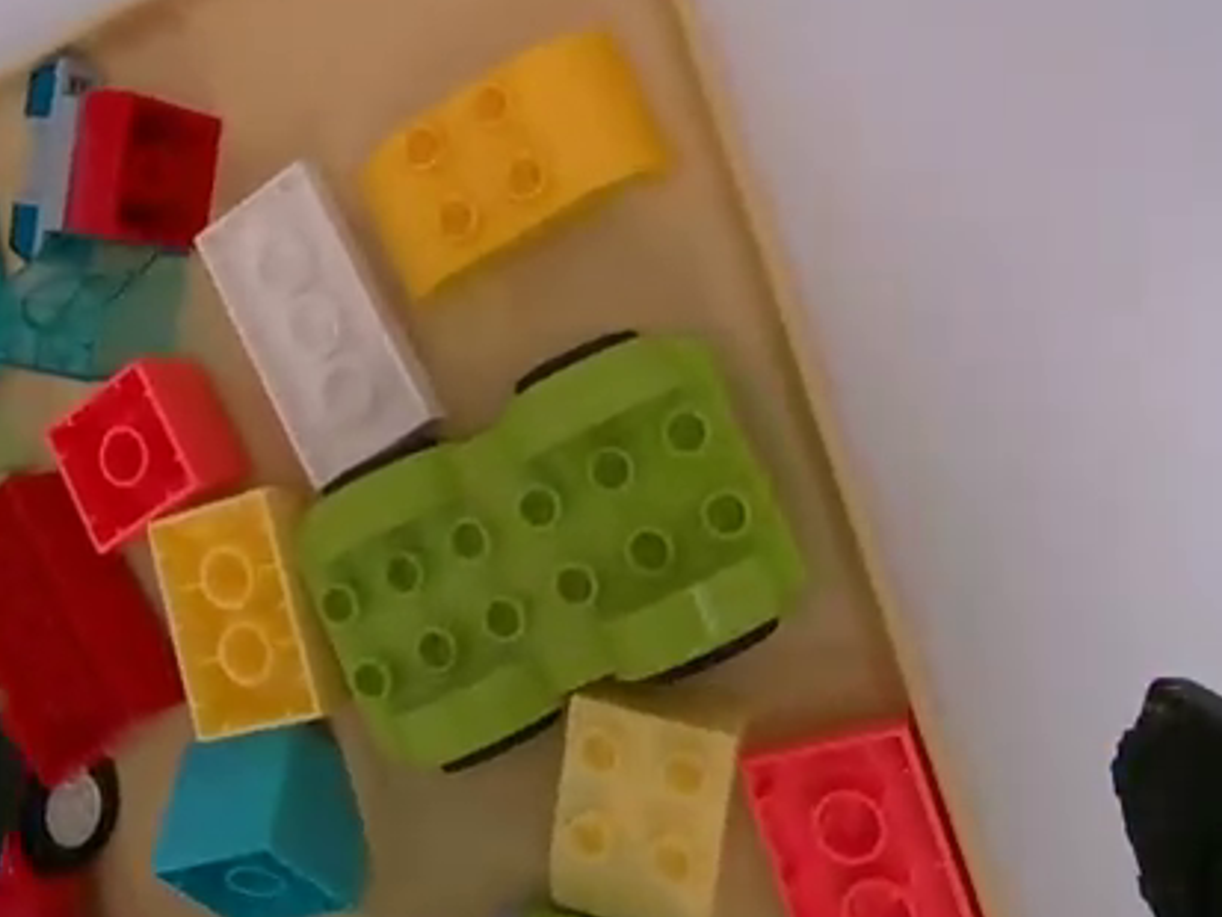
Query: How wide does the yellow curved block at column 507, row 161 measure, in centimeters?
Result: 3.2 cm.
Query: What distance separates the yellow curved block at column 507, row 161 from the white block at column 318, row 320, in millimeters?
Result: 57 mm.
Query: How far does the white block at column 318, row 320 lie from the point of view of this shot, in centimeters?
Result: 24.7 cm.
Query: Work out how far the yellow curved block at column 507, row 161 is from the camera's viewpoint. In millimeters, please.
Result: 224 mm.
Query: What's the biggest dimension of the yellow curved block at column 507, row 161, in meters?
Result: 0.060 m.
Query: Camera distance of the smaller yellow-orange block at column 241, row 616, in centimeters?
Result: 24.2 cm.
